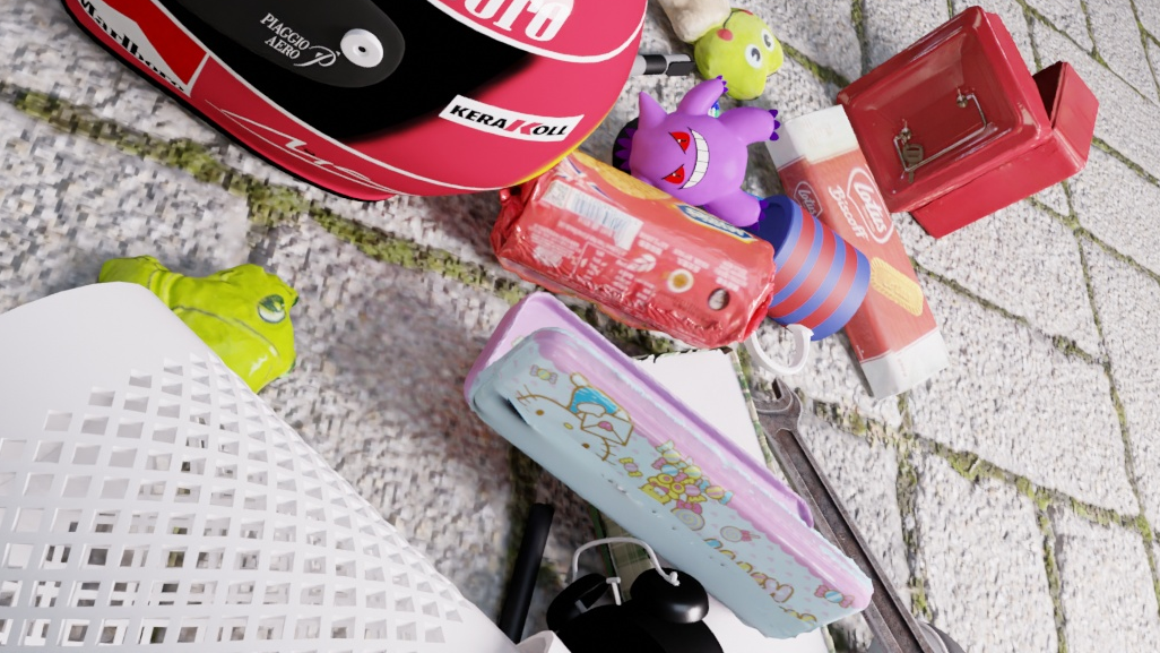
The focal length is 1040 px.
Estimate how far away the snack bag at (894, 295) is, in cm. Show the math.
Opposite edges: (803, 114), (917, 387)
Real span ≈ 22.6 cm
Span in pixels = √((917 - 803)² + (387 - 114)²) = 296 px
Distance = focal length × real span / span in pixels = 1040 × 22.6 / 296 = 79.4 cm
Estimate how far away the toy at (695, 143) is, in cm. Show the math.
Opposite edges: (615, 139), (761, 213)
Real span ≈ 10.1 cm
Span in pixels = √((761 - 615)² + (213 - 139)²) = 164 px
Distance = focal length × real span / span in pixels = 1040 × 10.1 / 164 = 64.0 cm
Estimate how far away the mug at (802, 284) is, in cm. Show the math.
Opposite edges: (784, 195), (784, 375)
Real span ≈ 12.3 cm
Span in pixels = 375 - 195 = 180 px
Distance = focal length × real span / span in pixels = 1040 × 12.3 / 180 = 71.1 cm
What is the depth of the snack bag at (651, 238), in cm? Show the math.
Opposite edges: (499, 193), (766, 313)
Real span ≈ 17.0 cm
Span in pixels = √((766 - 499)² + (313 - 193)²) = 293 px
Distance = focal length × real span / span in pixels = 1040 × 17.0 / 293 = 60.3 cm
